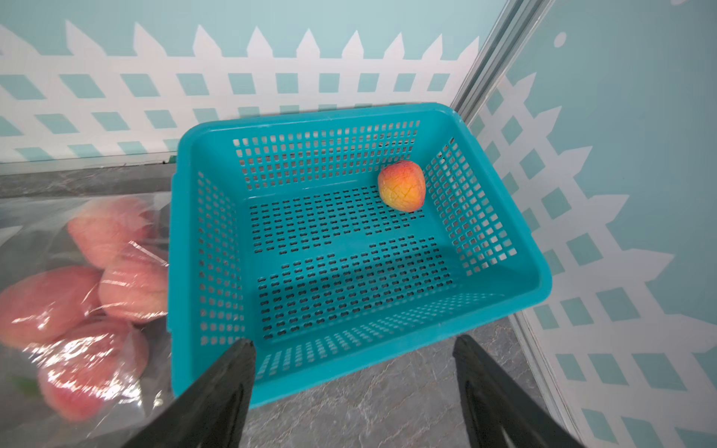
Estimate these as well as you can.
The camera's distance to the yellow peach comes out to 342 millimetres.
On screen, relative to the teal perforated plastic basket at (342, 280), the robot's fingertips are lower.
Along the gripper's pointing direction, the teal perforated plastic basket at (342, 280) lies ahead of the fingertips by 199 millimetres.
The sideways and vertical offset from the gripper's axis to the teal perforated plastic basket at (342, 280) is 17 millimetres to the left and 131 millimetres down.
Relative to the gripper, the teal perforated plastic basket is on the left.
